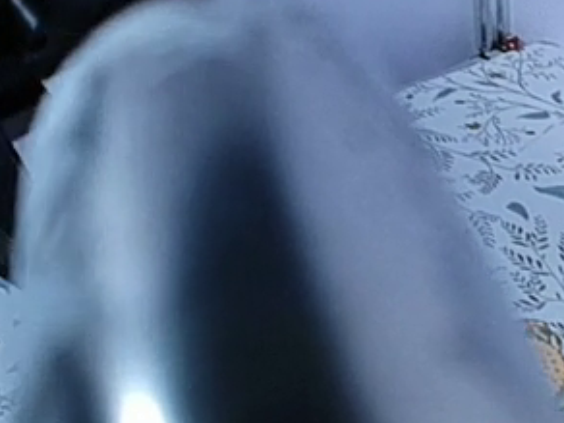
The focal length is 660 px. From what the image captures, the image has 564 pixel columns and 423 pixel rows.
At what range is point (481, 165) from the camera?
51.9cm

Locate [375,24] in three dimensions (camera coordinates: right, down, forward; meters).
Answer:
(0.097, -0.201, 0.680)

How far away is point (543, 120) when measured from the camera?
1.835ft

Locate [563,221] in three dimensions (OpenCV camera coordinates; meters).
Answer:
(0.203, 0.003, 0.447)

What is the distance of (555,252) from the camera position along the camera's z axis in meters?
0.423

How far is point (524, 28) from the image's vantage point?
2.360ft

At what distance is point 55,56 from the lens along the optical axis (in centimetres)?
20.3

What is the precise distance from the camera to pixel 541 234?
0.438 m

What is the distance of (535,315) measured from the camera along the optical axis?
0.381 metres

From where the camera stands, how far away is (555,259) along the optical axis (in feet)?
1.366

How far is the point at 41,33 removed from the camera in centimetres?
18.0

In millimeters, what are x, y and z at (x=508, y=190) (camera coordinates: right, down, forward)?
(174, -19, 486)
